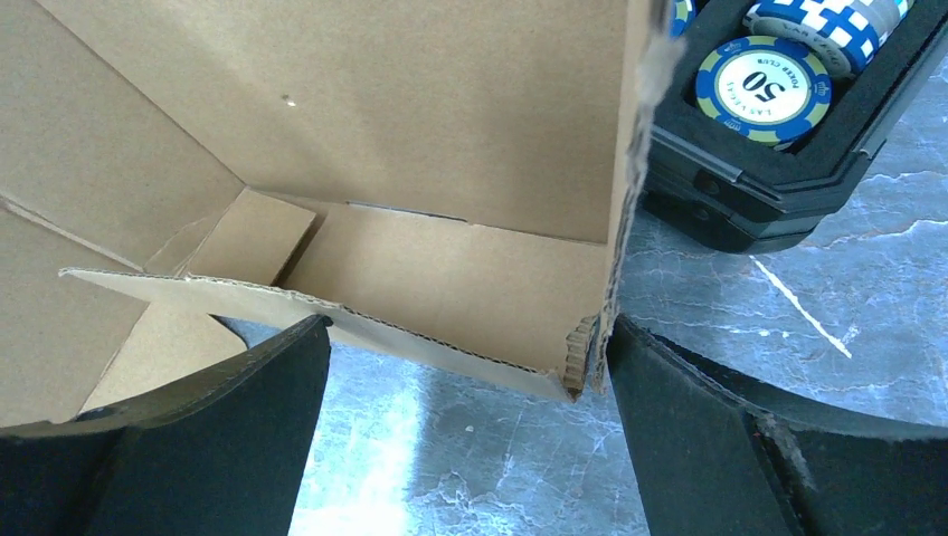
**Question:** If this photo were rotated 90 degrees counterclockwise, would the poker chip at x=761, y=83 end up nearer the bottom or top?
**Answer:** top

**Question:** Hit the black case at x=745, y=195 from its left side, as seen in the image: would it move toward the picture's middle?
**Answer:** no

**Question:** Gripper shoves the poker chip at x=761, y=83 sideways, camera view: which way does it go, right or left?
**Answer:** right

